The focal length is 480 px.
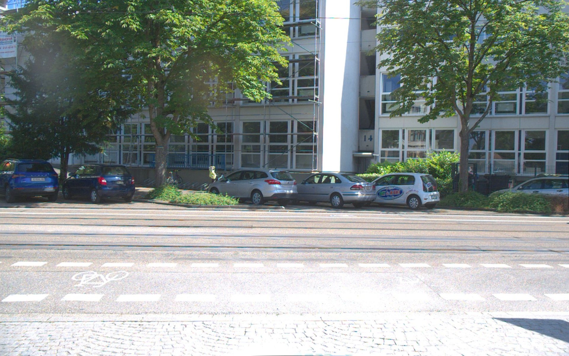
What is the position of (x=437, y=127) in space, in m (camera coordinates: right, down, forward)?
(9.93, -3.01, 31.94)

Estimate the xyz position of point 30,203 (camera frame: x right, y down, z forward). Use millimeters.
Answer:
(-9990, 1056, 18496)

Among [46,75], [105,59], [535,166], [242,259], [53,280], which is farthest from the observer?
[535,166]

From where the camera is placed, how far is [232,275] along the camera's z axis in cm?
731

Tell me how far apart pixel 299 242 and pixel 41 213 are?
950cm

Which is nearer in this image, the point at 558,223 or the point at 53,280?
the point at 53,280

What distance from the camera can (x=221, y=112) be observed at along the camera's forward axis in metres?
30.2

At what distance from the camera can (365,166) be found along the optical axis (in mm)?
34735

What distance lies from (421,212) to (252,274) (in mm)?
12317

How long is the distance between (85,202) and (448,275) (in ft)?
52.7

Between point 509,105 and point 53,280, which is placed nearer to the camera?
point 53,280

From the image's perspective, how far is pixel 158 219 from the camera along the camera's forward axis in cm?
1401

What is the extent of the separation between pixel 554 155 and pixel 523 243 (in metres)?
23.6

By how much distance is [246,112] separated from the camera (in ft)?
97.0

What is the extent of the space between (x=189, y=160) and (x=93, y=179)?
426 inches

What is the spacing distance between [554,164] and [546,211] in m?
14.1

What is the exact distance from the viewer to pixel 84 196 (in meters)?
19.4

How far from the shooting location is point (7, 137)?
28.2 meters

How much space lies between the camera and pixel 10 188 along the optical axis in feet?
59.2

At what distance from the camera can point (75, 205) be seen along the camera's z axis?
1826 centimetres

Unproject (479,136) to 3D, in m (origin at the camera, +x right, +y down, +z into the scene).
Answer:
(14.77, -2.90, 37.22)

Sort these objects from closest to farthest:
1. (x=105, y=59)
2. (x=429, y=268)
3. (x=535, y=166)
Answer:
1. (x=429, y=268)
2. (x=105, y=59)
3. (x=535, y=166)

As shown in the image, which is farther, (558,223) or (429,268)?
(558,223)
